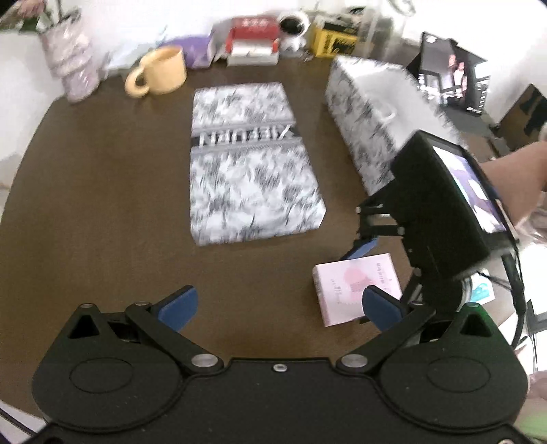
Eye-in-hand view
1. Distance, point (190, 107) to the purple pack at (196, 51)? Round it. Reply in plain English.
Just about 17 centimeters.
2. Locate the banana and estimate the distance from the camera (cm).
The camera can't see the banana from here.
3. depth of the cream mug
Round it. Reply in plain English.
It's roughly 39 centimeters from the lens.
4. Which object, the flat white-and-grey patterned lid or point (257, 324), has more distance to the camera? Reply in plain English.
I think the flat white-and-grey patterned lid.
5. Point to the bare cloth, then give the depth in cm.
I'd need a view that shows the bare cloth, and this one doesn't.
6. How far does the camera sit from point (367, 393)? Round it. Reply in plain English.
Roughly 5 centimeters.
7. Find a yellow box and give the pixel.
(333, 39)
